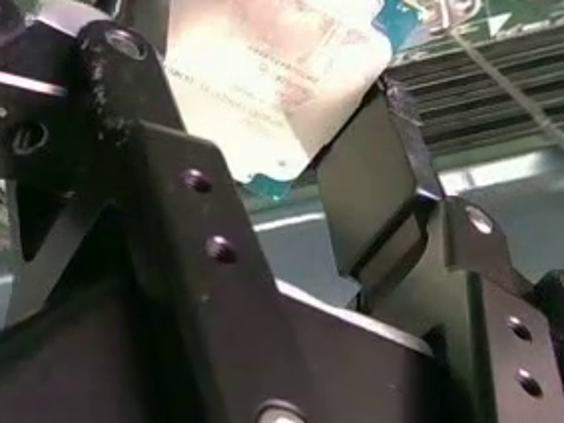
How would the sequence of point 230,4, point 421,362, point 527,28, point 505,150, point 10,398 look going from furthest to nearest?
point 505,150, point 527,28, point 230,4, point 421,362, point 10,398

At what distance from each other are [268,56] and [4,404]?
0.305 feet

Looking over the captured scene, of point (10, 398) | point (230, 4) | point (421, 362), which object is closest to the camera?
point (10, 398)

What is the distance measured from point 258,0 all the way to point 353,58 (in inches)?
0.83

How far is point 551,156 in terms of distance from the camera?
0.924 ft

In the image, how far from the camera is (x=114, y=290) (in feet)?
0.254

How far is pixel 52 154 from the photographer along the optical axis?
10.4 centimetres

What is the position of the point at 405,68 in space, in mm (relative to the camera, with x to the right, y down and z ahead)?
(40, -46, 257)

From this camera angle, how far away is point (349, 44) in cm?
14.2

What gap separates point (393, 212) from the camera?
13.1cm

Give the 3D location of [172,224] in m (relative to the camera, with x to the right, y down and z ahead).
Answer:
(-0.011, 0.001, 0.078)

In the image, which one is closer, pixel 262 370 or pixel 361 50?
pixel 262 370

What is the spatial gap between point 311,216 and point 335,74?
0.146 metres

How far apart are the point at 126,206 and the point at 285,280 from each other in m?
0.191

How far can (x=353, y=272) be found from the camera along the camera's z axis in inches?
5.29

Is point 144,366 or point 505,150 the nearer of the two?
point 144,366

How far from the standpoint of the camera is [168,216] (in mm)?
79

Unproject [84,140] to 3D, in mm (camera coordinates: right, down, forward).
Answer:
(-25, -9, 98)

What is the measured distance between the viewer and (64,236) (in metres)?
0.096

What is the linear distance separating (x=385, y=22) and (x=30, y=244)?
7.4cm

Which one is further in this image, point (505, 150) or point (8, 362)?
point (505, 150)

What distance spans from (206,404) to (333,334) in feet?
0.093

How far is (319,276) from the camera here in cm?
26.9
